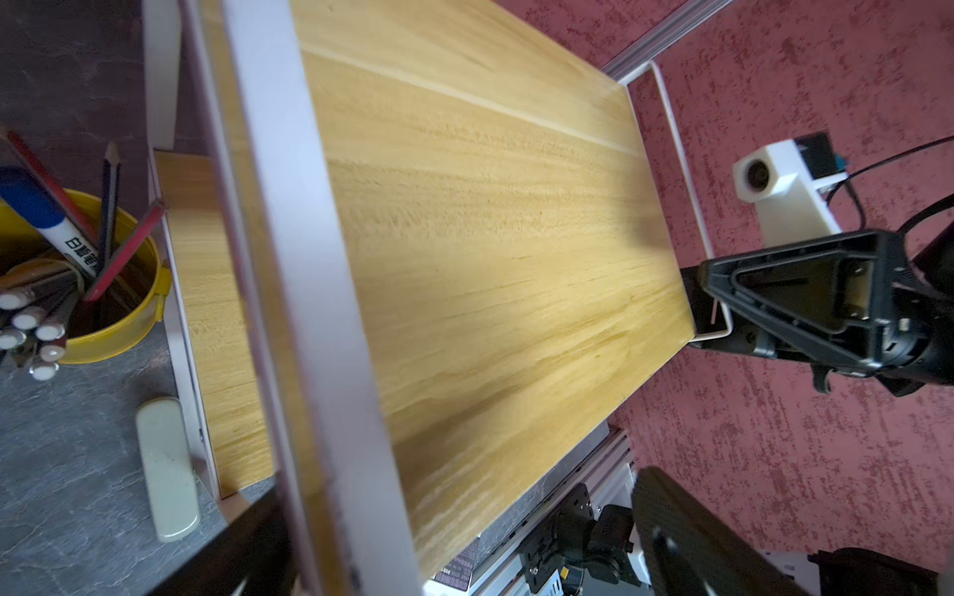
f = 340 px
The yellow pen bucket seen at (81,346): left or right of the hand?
Should be left.
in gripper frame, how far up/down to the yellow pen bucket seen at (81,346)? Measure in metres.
Go 0.036 m down.
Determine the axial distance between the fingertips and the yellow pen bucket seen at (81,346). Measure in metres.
Something like 0.115 m.
